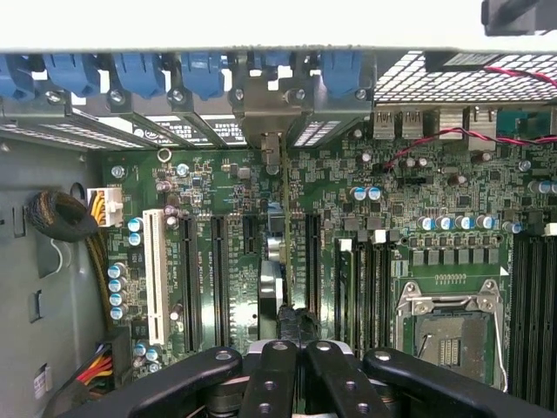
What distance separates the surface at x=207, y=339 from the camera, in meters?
I'd say 0.231 meters.

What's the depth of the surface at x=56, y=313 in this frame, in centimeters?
Close to 18.2 centimeters.

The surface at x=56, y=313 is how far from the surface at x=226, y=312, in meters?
It's about 0.098 meters.

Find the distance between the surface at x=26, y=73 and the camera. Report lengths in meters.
It's roughly 0.105 meters from the lens.

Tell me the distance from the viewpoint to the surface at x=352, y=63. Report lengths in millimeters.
I'd estimate 101 millimeters.

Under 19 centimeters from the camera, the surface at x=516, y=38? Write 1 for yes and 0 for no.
1

